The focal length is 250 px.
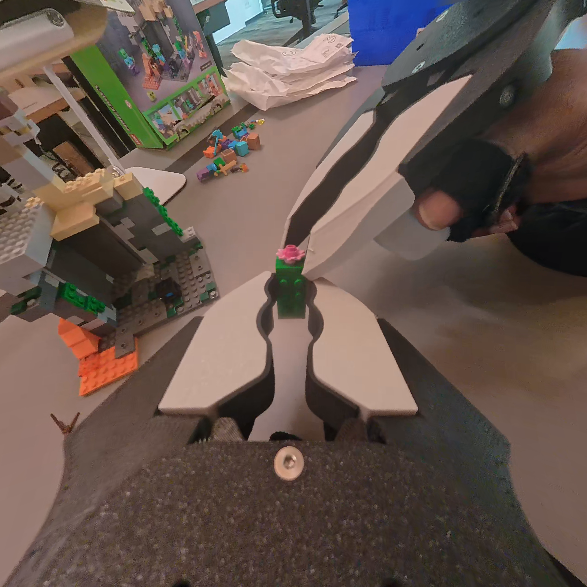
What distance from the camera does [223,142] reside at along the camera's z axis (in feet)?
1.26

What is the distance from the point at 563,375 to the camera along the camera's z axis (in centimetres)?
14.2

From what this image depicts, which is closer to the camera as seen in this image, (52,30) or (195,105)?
(52,30)

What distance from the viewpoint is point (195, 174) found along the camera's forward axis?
370mm

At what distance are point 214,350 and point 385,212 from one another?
0.08m

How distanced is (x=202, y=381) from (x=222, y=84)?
24.28 inches

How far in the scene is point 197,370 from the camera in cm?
7.2

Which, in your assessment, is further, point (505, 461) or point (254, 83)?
point (254, 83)

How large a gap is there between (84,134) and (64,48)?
3234 millimetres

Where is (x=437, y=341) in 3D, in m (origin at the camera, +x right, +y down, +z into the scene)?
(0.098, 0.033, 0.167)

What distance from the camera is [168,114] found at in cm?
42.2

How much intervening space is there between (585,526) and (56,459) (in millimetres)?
307

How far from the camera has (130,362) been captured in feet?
0.67

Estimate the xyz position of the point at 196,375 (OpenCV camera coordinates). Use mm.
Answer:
(-28, 24, 71)

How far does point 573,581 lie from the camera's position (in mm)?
97

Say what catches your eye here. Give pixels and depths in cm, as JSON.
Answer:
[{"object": "counter", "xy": [460, 333], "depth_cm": 16.7}, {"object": "grey lego building", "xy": [105, 254], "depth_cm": 23.7}, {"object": "pink flower", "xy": [290, 253], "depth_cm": 12.3}]

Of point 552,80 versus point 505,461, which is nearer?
point 552,80

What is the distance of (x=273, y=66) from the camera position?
0.43 meters
